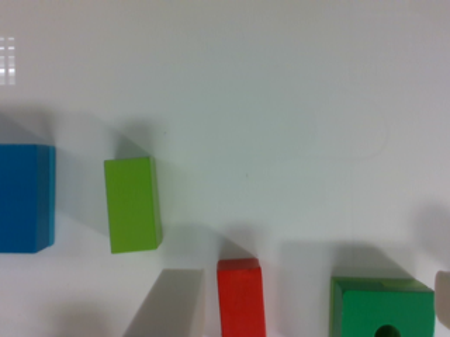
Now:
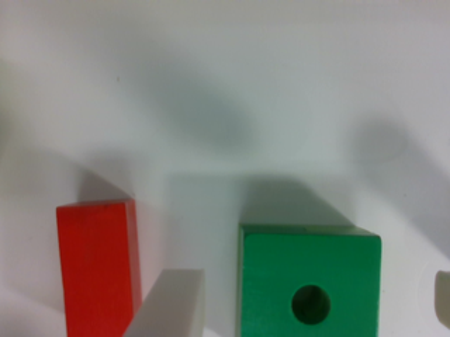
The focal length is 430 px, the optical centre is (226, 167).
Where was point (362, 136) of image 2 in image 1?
[420, 215]
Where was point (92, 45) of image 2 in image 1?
[229, 152]
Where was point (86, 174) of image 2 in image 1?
[224, 240]
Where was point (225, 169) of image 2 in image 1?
[321, 237]
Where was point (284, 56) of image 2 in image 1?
[364, 158]
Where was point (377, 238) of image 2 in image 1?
[432, 293]
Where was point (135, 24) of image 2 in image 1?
[259, 137]
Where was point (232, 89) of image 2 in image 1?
[326, 181]
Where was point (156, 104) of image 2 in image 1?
[273, 192]
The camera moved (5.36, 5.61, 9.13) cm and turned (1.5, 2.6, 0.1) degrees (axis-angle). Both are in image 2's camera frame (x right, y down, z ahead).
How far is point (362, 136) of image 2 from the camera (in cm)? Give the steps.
Same point in image 1: (420, 215)
Lens distortion: small
Corrected for the turn = (420, 215) rotated by (-1.5, -2.6, -0.1) degrees = (398, 225)
Parallax in y = 225 − 136 = 89 px
Pixels from centre = 225 − 167 = 58 px
Depth = (focal length × move down − pixels from centre × move ahead) ÷ parallax = (430 × 5.61 − 58 × 9.13) ÷ 89 = (2412.3 − 529.54) ÷ 89 = 1882.76 ÷ 89 = 21.2 cm
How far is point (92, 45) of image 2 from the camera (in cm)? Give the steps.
Same point in image 1: (229, 152)
Lens distortion: small
Corrected for the turn = (229, 152) rotated by (-1.5, -2.6, -0.1) degrees = (209, 163)
Parallax in y = 163 − 45 = 118 px
Pixels from centre = 163 − 167 = -4 px
Depth = (focal length × move down − pixels from centre × move ahead) ÷ parallax = (430 × 5.61 − (-4) × 9.13) ÷ 118 = (2412.3 − (-36.52)) ÷ 118 = 2448.82 ÷ 118 = 20.8 cm
